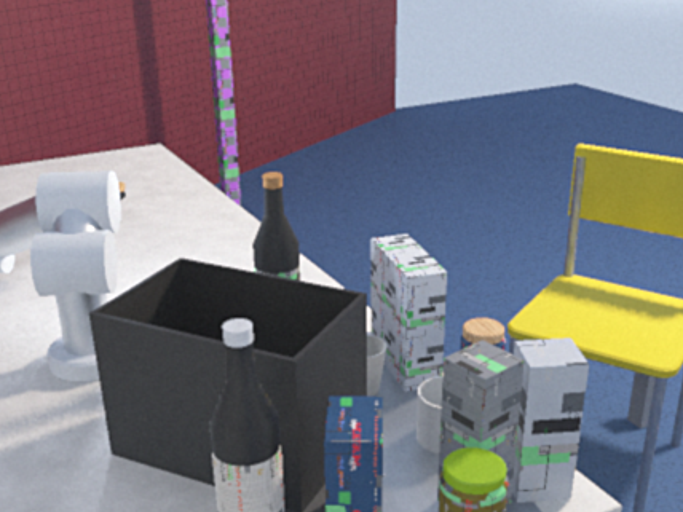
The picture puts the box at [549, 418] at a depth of 40.7 in.
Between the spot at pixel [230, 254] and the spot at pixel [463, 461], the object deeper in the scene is the spot at pixel [230, 254].
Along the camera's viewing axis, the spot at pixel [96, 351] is 44.3 in out.
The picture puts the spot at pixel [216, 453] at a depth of 36.5 in.
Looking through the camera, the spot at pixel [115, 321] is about 42.8 in away.
